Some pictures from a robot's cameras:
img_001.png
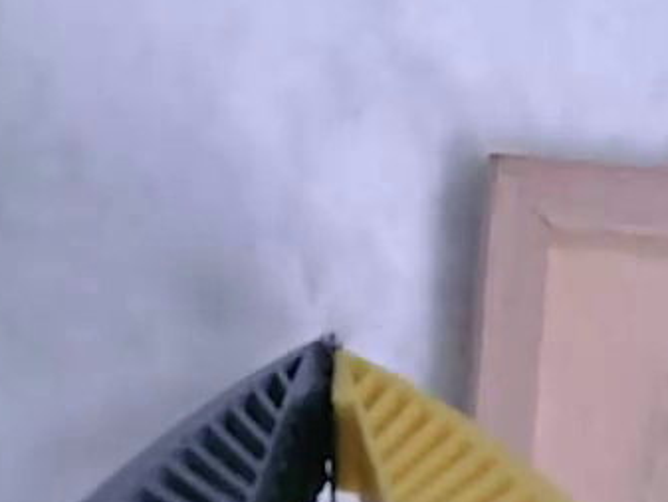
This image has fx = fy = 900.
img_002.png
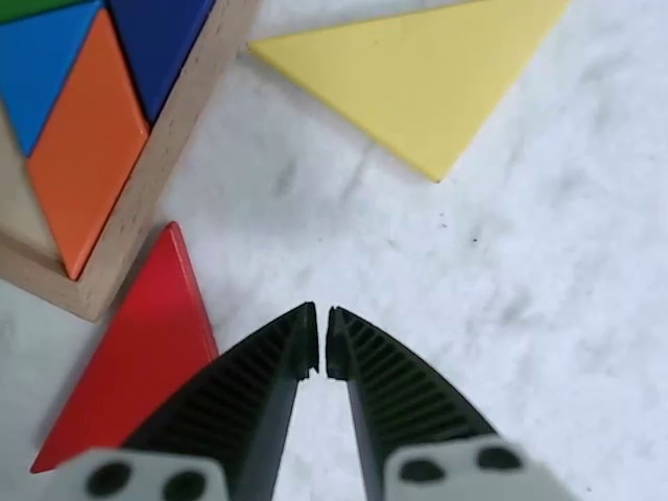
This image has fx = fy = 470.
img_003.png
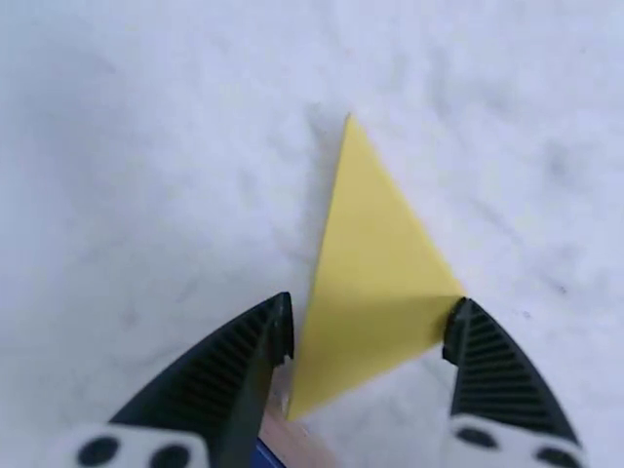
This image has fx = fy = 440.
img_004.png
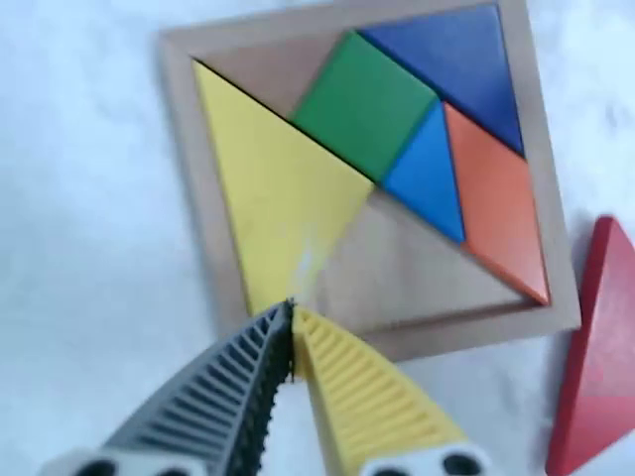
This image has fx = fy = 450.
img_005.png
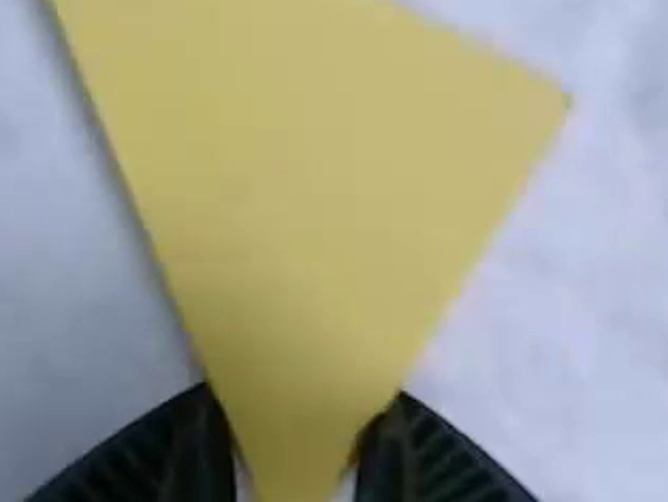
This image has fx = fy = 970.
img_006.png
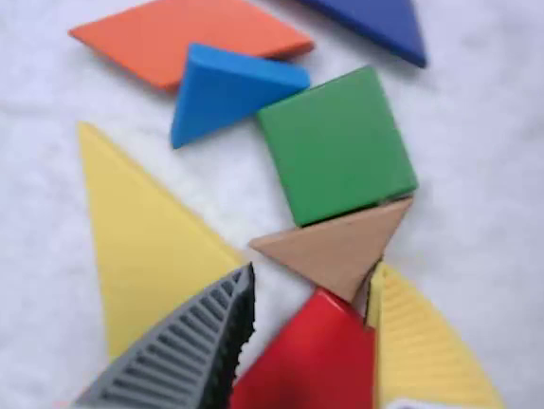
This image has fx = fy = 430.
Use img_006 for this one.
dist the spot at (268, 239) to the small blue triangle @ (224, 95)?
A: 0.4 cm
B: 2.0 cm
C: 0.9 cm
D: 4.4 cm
D

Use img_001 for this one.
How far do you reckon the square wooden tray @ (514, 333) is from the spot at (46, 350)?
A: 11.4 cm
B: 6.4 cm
B

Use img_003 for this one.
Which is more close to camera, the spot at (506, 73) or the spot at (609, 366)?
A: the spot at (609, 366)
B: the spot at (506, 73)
B

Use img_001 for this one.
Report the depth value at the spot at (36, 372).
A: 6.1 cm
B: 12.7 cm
B

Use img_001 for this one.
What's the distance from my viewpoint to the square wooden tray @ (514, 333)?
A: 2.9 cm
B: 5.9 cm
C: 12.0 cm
C

